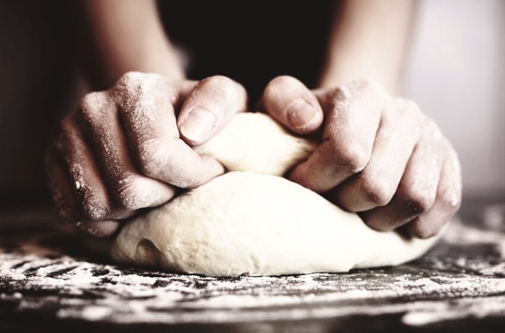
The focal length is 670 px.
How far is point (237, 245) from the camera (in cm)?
38.2
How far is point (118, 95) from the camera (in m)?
0.404
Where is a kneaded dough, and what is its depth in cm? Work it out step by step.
Position in the image: (256, 217)
Edges: (128, 222), (435, 239)
Size in the image = √((435 − 128)² + (239 − 222)²) = 307 px
True size ≈ 18.0 cm
Depth = focal length × true size ÷ size in the image = 670 × 18.0 ÷ 307 = 39.3 cm
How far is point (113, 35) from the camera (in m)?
0.519
